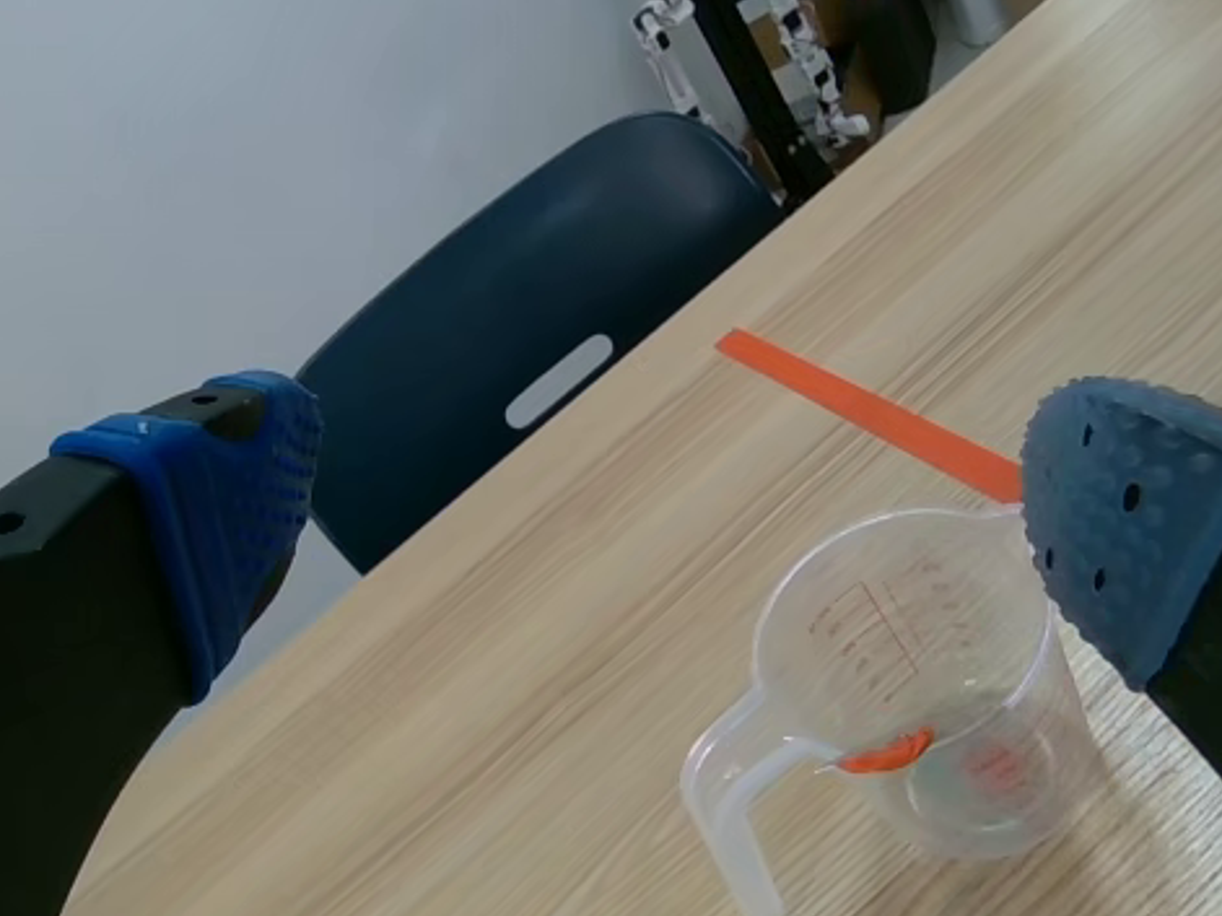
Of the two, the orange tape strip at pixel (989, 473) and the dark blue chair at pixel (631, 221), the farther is the dark blue chair.
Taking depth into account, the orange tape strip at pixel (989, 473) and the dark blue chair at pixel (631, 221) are 0.426 metres apart.
